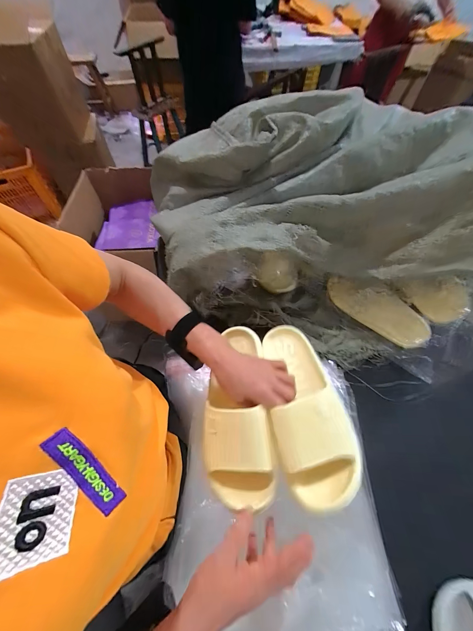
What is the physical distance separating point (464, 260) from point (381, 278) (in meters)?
0.138

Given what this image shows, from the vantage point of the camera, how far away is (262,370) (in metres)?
0.347

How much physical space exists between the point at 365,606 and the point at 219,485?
24.4 centimetres

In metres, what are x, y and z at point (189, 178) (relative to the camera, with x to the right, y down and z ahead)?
(-0.120, -0.350, 0.626)

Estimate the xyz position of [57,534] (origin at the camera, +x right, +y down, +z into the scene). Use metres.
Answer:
(-0.098, 0.120, 0.135)

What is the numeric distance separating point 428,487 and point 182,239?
2.159 ft

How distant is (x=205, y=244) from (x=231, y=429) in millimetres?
322

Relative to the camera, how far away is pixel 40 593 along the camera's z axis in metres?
0.119

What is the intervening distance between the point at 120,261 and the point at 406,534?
0.654 meters

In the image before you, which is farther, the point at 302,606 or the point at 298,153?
the point at 298,153

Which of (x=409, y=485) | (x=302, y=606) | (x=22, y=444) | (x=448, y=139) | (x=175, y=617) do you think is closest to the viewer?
(x=22, y=444)

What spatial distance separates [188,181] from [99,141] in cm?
191.4

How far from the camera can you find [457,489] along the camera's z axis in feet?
1.441

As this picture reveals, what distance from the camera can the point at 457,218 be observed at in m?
0.460

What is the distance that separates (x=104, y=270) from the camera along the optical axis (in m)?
0.277

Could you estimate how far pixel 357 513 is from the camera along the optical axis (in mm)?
385

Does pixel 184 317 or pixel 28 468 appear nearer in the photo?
pixel 28 468

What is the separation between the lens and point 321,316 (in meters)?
0.596

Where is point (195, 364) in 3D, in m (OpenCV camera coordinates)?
(-0.066, 0.078, 0.392)

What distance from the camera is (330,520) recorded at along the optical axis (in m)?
0.391

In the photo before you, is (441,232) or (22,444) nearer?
(22,444)

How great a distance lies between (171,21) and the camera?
111.3 centimetres

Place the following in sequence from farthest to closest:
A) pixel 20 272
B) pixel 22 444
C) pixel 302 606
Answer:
pixel 302 606
pixel 20 272
pixel 22 444
